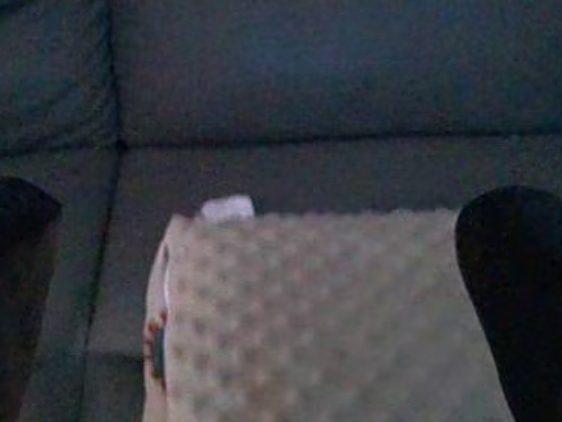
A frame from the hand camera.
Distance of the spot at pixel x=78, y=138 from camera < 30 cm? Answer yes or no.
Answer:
no
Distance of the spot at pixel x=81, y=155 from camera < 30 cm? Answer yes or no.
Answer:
no
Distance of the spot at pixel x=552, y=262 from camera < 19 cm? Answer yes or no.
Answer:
yes
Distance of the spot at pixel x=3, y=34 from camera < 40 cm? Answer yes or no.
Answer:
no
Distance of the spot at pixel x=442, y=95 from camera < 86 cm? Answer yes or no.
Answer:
yes
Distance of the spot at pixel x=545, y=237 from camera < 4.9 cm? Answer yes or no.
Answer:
no
